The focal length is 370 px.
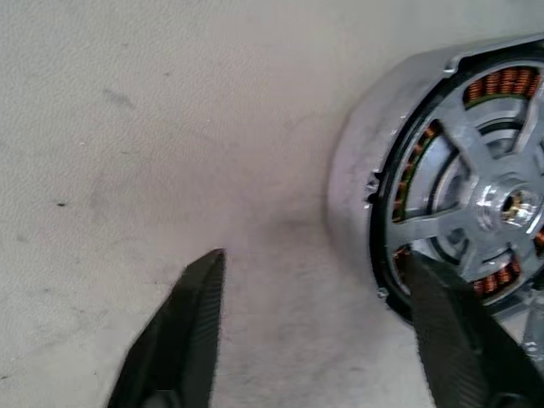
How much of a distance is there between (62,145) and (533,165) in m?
0.132

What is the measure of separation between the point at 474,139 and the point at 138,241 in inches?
3.82

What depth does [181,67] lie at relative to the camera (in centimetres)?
9.5

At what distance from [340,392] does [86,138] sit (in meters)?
0.126

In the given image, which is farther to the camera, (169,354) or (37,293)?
(37,293)

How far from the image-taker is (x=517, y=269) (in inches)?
4.91

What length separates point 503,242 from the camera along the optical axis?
0.118m

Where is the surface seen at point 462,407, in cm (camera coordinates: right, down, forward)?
(3.5, 3.7, 6.7)

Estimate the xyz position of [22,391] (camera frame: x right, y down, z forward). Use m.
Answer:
(-0.069, 0.052, 0.103)

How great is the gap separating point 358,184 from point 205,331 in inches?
2.15

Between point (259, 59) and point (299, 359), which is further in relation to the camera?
point (299, 359)

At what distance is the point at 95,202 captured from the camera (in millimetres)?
97

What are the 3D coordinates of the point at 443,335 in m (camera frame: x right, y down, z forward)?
(0.036, 0.027, 0.077)

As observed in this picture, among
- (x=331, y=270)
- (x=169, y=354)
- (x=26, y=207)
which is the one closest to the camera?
(x=169, y=354)

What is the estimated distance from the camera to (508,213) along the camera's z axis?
115 millimetres

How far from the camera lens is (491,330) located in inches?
2.73

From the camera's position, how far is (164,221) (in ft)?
0.339

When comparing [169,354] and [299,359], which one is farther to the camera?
[299,359]

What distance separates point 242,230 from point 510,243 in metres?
0.086

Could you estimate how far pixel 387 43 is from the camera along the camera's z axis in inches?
4.31

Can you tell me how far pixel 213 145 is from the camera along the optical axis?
10.2 centimetres

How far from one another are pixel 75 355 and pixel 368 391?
10.9 centimetres

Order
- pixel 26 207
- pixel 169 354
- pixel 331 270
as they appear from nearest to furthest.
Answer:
1. pixel 169 354
2. pixel 26 207
3. pixel 331 270
